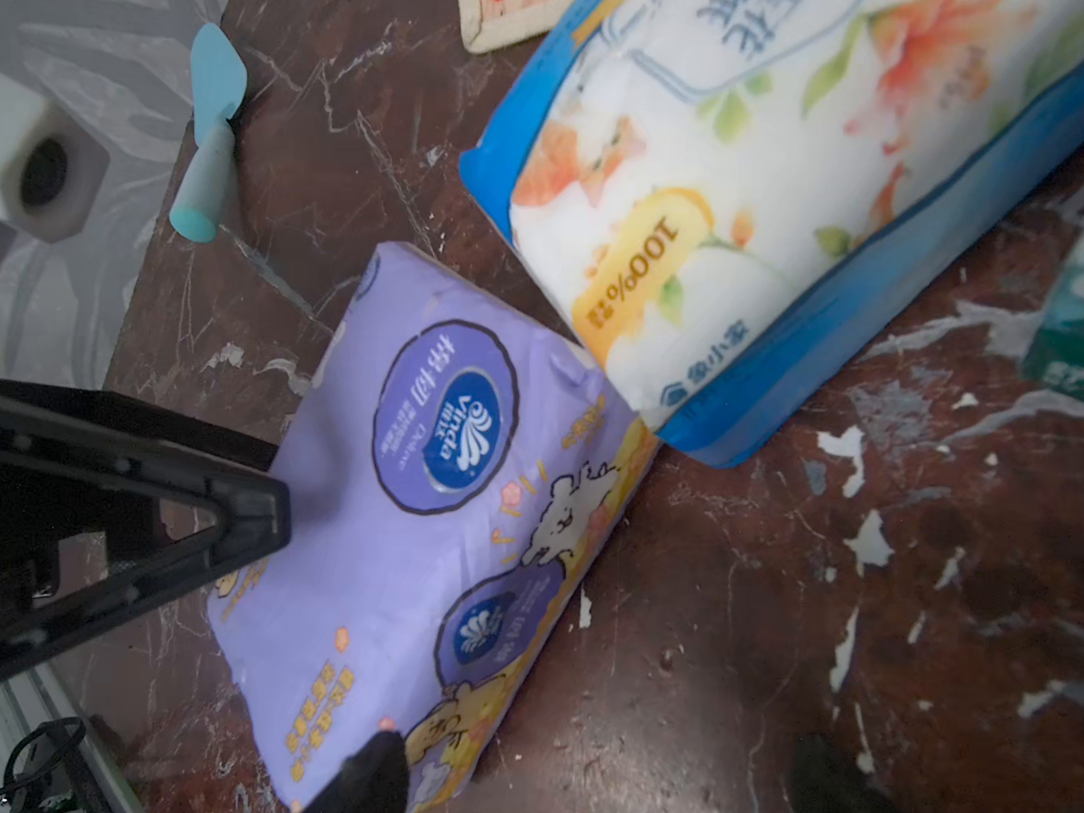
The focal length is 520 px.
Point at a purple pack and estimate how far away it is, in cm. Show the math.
Position in the image: (464, 458)
Opposite edges: (277, 791), (532, 321)
Apparent span = sqrt((532 - 277)^2 + (791 - 321)^2) = 535 px
Physical span: about 13.1 cm
Distance = focal length * physical span / apparent span = 520 * 13.1 / 535 = 12.7 cm
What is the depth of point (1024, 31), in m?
0.073
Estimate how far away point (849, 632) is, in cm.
12.6
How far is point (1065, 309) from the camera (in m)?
0.085
